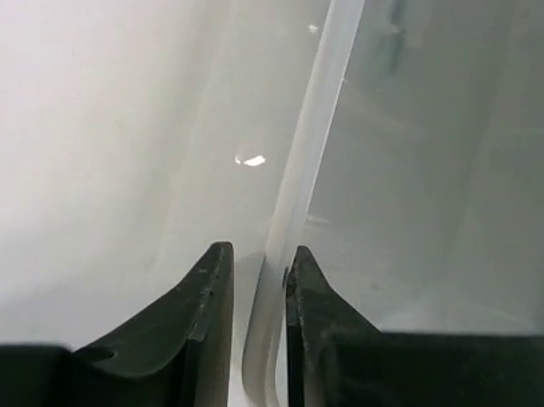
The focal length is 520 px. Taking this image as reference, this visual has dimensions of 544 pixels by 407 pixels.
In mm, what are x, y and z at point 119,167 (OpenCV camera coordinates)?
(-93, -22, 321)

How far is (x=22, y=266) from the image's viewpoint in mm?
310

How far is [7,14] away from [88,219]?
5.18 inches

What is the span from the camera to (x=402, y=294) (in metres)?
0.343

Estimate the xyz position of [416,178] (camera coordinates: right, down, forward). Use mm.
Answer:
(93, -17, 342)

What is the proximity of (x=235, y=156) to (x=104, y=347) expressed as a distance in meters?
0.254

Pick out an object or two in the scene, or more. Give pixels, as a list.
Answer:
- translucent lid [336,59]

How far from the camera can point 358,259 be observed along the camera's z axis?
1.103ft

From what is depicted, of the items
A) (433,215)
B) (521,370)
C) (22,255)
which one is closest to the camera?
(521,370)

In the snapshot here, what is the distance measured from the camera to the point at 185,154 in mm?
327

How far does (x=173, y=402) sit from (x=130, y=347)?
1.8 centimetres

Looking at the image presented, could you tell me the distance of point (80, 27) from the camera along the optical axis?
0.319m

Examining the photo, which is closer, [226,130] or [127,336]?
[127,336]

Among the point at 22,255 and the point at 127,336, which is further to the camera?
the point at 22,255

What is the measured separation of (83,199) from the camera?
317 mm

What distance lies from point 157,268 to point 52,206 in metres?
0.072

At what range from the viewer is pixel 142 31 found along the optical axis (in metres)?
0.326

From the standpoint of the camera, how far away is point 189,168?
1.075 feet
